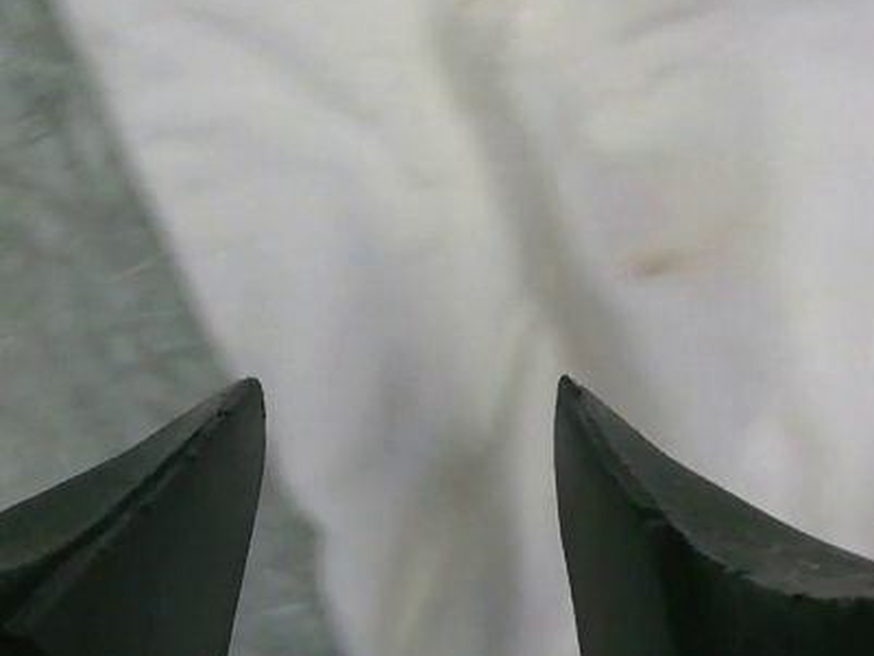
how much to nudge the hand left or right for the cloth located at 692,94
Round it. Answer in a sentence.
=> The lateral offset of the cloth located at 692,94 from the gripper fingertips is 7 cm right.
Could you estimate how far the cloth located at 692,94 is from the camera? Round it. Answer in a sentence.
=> The distance from the camera to the cloth located at 692,94 is 23 cm.
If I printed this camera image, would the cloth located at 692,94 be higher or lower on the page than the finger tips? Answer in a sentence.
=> The cloth located at 692,94 is higher in the camera image.
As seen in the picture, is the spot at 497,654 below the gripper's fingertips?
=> Yes.
